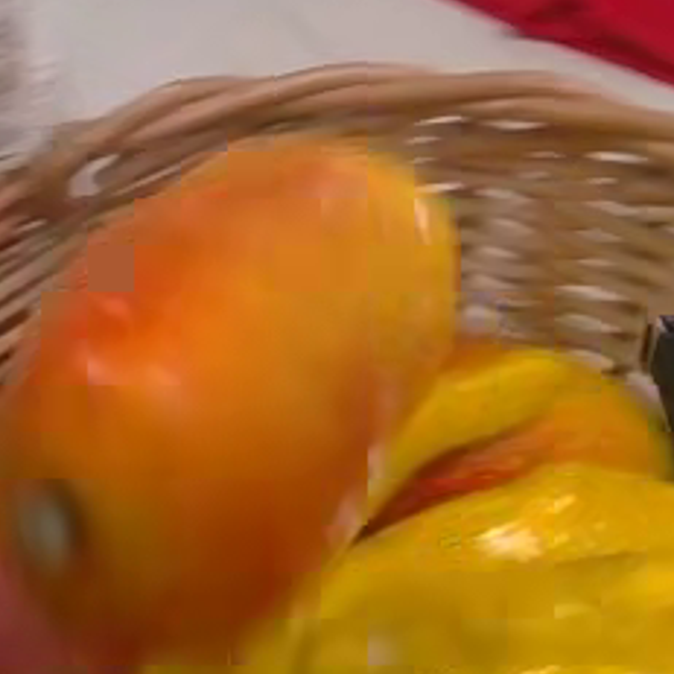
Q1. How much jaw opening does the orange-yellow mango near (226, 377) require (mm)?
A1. 41

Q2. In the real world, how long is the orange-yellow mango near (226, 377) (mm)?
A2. 63

